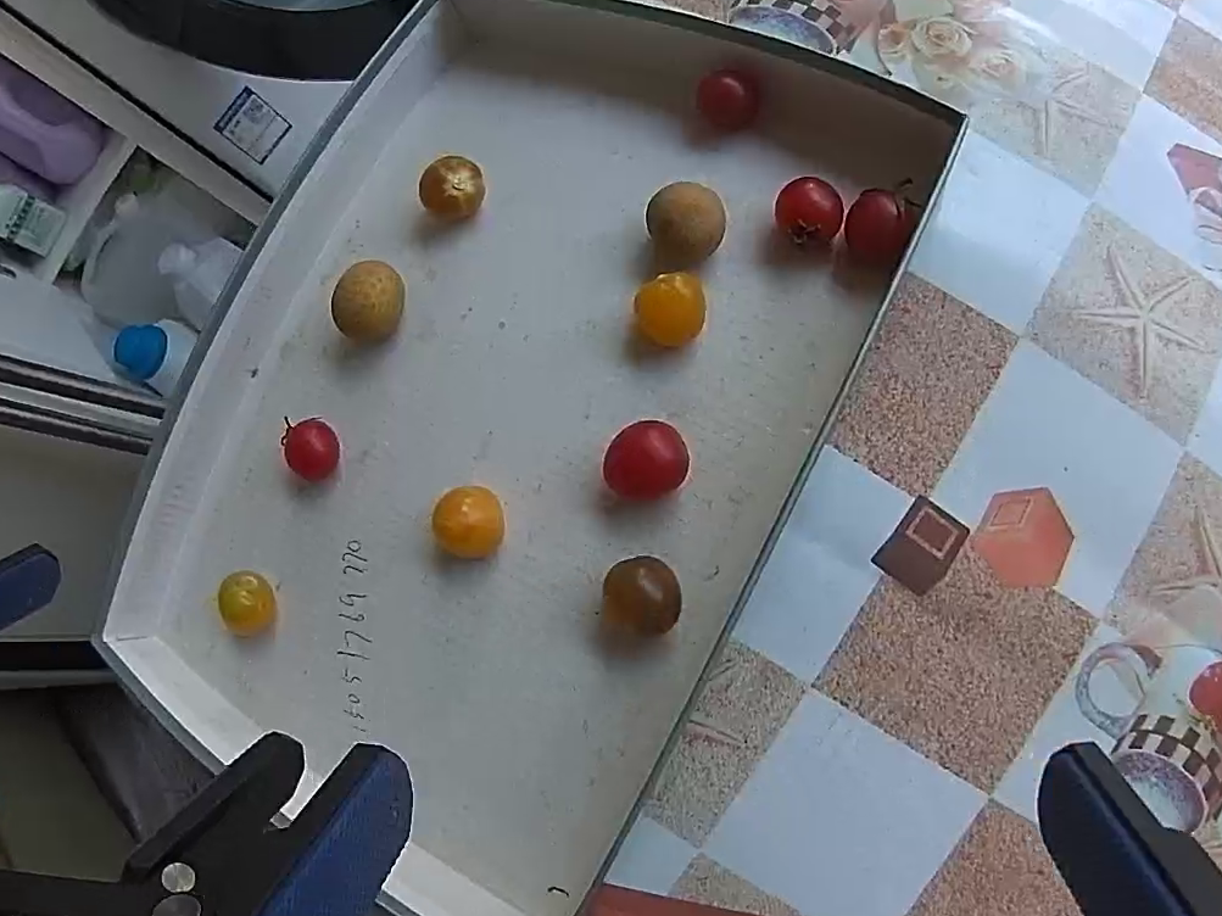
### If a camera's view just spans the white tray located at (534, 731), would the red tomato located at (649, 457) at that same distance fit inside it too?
yes

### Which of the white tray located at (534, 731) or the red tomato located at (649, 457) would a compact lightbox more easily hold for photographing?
the red tomato

